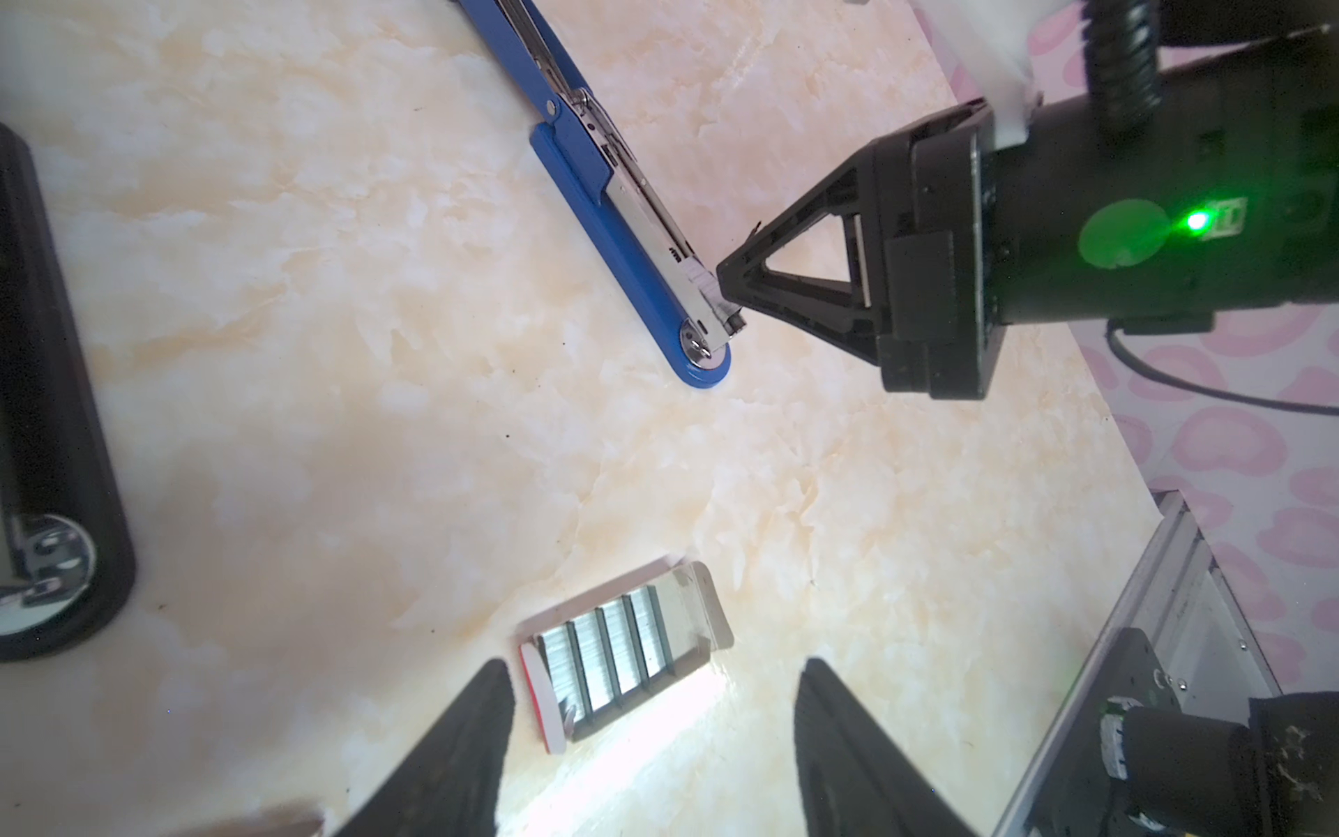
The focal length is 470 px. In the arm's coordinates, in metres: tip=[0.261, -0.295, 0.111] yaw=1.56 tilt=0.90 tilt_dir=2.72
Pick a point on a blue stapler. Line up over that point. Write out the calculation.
Blue stapler: pixel (671, 289)
Spot straight below the gripper: (528, 642)
Offset right in the picture: about 0.053 m
Offset up in the picture: about 0.150 m
Picture right, in the arm's axes = (cos(yaw), sin(yaw)) = (cos(1.56), sin(1.56)) = (0.011, 1.000)
Picture up, in the arm's axes = (-sin(yaw), cos(yaw)) = (-1.000, 0.011)
Move = offset right * picture right + offset up * picture up = 0.053 * (0.011, 1.000) + 0.150 * (-1.000, 0.011) = (-0.149, 0.055) m
Target = tip + move = (0.261, -0.295) + (-0.149, 0.055) = (0.112, -0.240) m
Distance to move = sqrt((-0.149)^2 + 0.055^2) = 0.159 m
Lined up before the move (within 0.02 m)? 0.159 >= 0.02, so no
